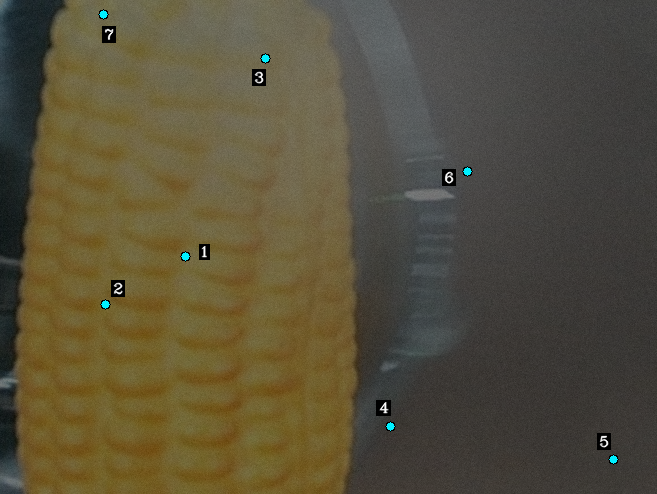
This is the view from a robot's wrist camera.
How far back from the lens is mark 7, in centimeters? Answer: About 9.4cm
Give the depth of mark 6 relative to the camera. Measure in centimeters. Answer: About 32.5cm
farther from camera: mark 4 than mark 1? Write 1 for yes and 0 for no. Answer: 1
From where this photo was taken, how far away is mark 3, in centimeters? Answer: About 9.4cm
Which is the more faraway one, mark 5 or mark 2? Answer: Mark 5
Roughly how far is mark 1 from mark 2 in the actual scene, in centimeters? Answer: About 1.1cm
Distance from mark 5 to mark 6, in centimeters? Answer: About 13.5cm
